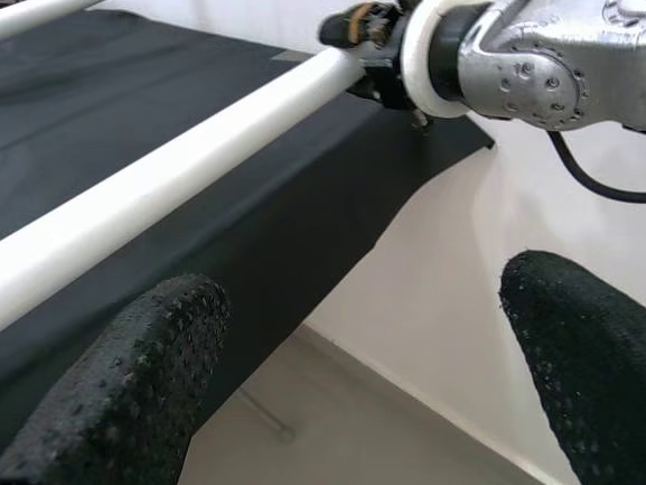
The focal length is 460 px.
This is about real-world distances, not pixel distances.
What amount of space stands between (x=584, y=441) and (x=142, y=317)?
75 millimetres

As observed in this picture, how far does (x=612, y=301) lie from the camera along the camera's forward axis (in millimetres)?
73

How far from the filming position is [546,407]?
3.31 inches

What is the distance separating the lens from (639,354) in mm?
63

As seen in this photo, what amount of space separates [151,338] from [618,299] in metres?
0.074

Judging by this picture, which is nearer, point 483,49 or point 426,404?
point 483,49

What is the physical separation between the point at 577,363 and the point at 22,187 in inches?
16.89

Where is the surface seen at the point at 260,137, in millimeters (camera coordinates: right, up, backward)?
(-37, 63, -273)

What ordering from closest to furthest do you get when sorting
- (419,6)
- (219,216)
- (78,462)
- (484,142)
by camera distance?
(78,462) → (419,6) → (219,216) → (484,142)

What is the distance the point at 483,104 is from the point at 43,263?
22.0 centimetres

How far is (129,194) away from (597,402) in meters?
0.217

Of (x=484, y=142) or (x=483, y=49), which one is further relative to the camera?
(x=484, y=142)

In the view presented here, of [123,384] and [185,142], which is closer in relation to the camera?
[123,384]

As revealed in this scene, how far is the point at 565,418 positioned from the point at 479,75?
190 mm

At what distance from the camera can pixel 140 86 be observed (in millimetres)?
545

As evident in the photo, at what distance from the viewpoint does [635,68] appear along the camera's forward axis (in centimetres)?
17.4

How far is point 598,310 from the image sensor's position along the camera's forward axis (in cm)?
7.2

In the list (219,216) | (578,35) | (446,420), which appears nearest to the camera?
(578,35)

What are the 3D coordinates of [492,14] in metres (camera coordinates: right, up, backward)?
(0.082, 0.111, -0.220)

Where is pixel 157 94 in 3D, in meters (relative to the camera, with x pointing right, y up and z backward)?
(-0.187, 0.168, -0.524)

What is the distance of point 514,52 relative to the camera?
211 millimetres

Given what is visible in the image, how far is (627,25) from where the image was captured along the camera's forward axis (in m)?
0.173

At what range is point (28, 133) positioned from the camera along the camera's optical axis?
0.470 metres
